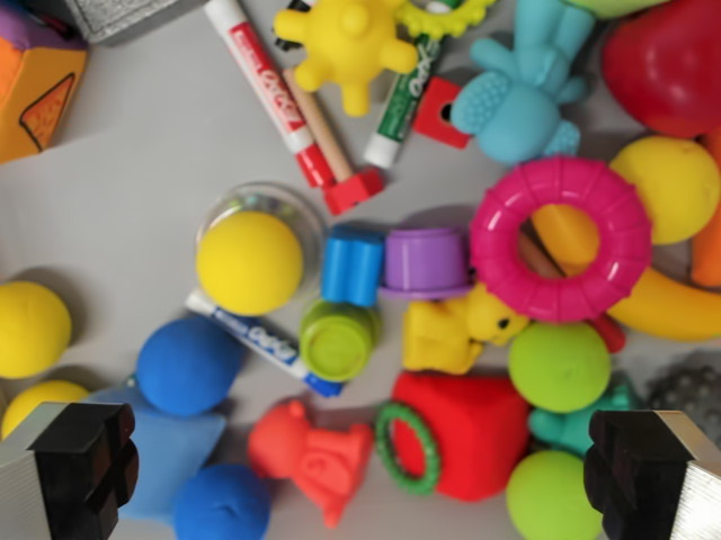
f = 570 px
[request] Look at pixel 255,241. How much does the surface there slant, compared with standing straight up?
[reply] About 46 degrees
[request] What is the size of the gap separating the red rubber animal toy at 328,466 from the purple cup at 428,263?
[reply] About 0.10 m
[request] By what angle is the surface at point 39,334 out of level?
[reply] About 57 degrees
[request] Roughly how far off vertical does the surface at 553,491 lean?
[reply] About 39 degrees
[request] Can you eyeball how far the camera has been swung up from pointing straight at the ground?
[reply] About 18 degrees
